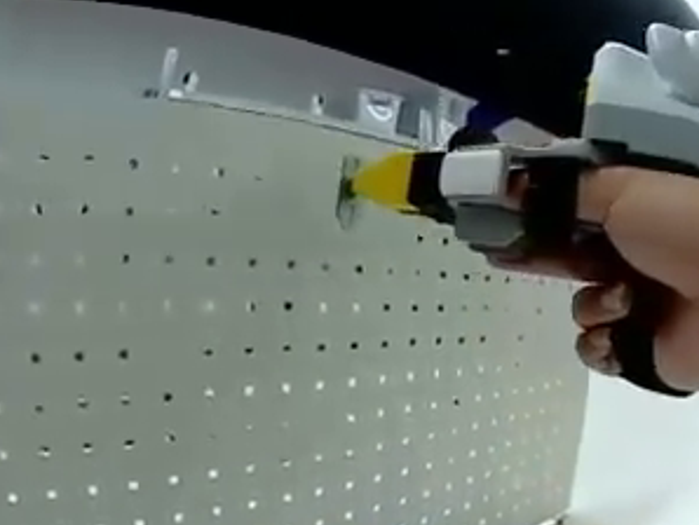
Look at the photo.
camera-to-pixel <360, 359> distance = 0.338 m.
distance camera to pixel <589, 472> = 0.642 m.
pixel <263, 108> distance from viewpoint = 2.378 m.
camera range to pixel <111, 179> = 0.248 m.
